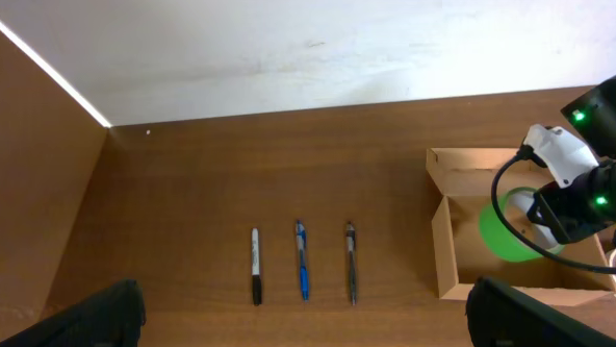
Estimate depth: the dark pen at (352, 264). Report lengths in mm. Leave out the unit.
573
Estimate depth: the blue pen at (302, 261). Report lengths in mm. Leave out the unit.
586
Estimate depth: the surface at (72, 129). Report lengths in mm. Leave out the unit.
708
